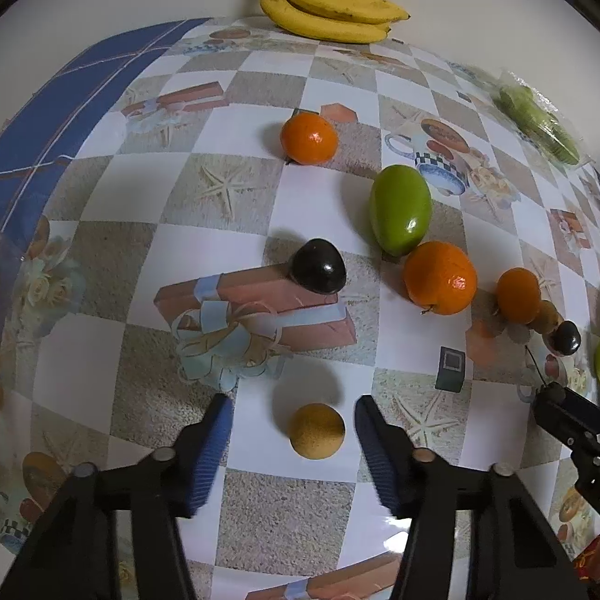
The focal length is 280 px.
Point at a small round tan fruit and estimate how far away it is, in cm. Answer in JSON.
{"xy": [317, 426], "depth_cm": 11.4}
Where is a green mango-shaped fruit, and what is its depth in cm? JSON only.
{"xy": [399, 192], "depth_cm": 13.1}
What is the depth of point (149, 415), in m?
0.13
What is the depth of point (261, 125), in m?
0.17
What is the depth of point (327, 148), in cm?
14.6
